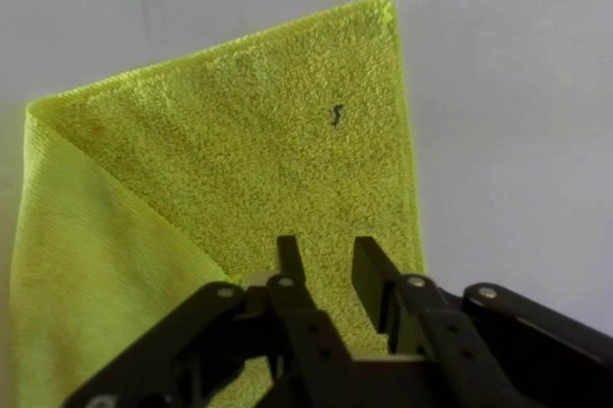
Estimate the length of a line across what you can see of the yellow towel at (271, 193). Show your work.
Actual span ≈ 19.6 cm
Edges: (17, 236), (413, 170)
Span in the image = sqrt((413 - 17)^2 + (236 - 170)^2) = 401 px
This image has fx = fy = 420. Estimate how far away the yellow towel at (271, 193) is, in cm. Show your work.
Depth = focal length * actual span / span in the image = 420 * 19.6 / 401 = 20.5 cm
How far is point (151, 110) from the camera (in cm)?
19.7
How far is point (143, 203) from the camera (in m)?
0.210
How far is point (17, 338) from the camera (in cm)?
22.1
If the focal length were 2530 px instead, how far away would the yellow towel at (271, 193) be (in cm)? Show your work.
Depth = focal length * actual span / span in the image = 2530 * 19.6 / 401 = 123.7 cm
